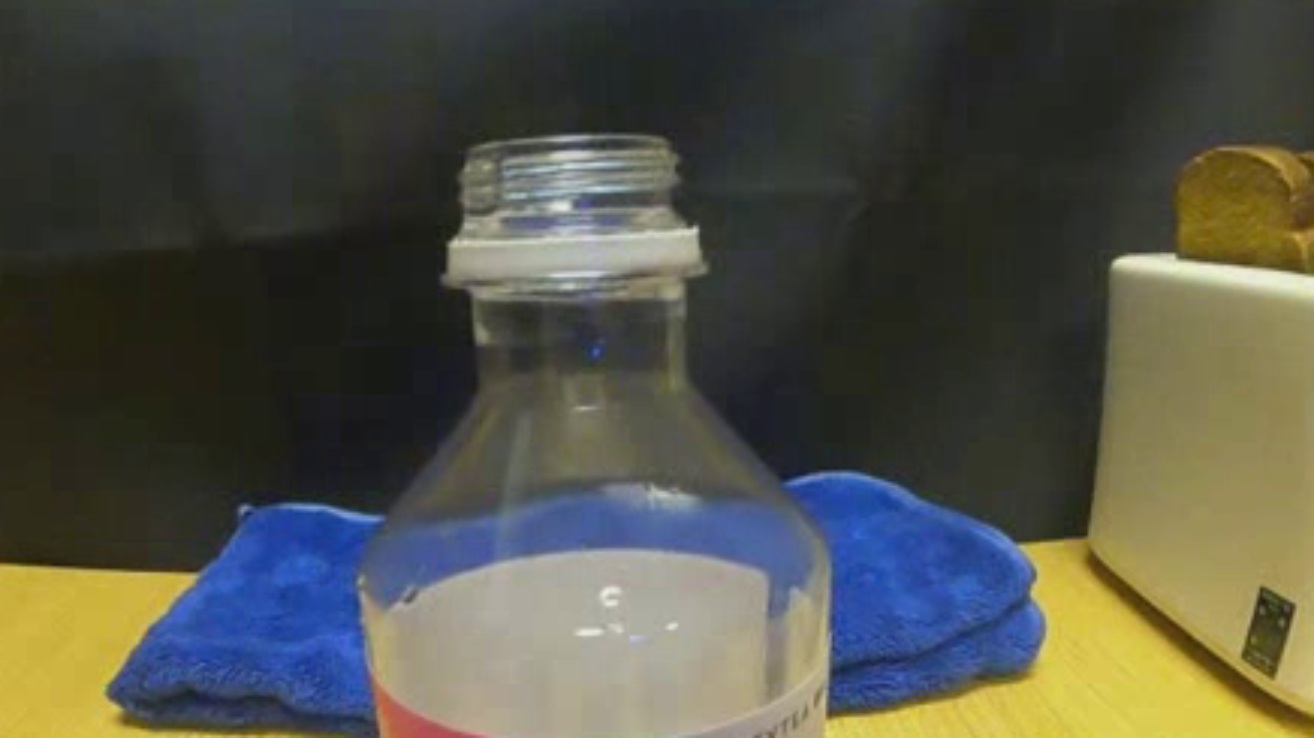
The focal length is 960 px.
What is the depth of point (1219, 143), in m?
0.420
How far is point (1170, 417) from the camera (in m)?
0.332
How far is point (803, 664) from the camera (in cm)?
10.6
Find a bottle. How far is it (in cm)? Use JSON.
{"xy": [598, 733], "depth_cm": 9.5}
